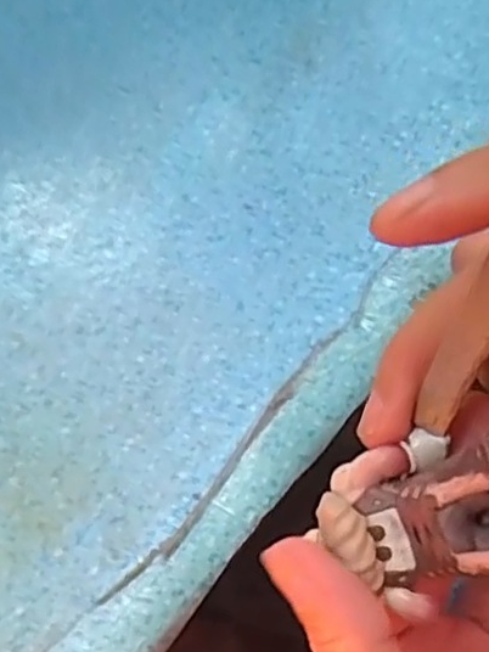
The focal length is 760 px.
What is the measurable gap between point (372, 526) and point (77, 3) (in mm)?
276

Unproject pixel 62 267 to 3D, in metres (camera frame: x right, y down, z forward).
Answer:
(-0.066, -0.020, 0.276)

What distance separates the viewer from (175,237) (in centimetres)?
28.3

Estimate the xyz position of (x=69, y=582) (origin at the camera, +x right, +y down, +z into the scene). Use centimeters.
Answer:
(-5.3, 7.8, 22.0)

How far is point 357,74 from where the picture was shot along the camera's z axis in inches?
12.55

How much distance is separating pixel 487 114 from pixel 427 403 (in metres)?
0.188

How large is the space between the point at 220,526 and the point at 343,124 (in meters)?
0.165

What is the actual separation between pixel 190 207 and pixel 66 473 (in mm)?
111

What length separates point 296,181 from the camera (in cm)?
29.6

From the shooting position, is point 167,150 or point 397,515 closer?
point 397,515

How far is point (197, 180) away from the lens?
29.6cm

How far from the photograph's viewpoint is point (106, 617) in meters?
0.215

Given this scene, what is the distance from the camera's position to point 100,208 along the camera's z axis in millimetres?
290

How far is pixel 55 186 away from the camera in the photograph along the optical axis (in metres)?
0.293

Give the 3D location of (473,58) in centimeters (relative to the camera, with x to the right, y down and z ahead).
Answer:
(9.0, -10.3, 32.3)

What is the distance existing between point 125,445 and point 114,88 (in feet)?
0.505

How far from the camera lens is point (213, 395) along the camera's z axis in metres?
0.252

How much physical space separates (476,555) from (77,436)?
140 mm

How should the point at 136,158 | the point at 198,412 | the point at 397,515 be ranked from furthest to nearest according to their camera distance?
the point at 136,158
the point at 198,412
the point at 397,515

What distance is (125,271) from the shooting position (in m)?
0.275

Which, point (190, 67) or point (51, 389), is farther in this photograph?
point (190, 67)

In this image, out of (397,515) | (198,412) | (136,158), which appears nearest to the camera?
(397,515)

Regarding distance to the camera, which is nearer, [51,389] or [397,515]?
[397,515]
